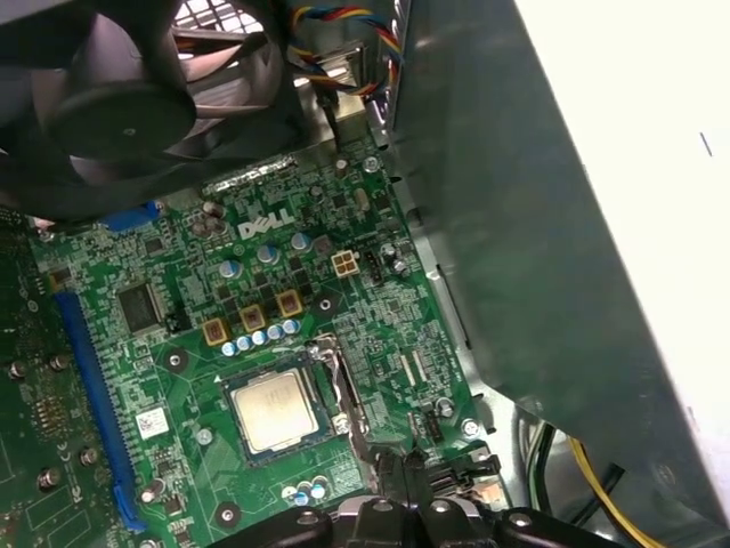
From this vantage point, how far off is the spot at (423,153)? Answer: 17.5 cm
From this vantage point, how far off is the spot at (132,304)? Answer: 21.3 cm
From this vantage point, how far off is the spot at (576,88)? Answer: 7.6 cm
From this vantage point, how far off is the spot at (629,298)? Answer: 7.6 cm
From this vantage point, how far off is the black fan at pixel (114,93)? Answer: 10.5 cm
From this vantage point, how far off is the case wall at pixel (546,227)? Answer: 9.7 cm
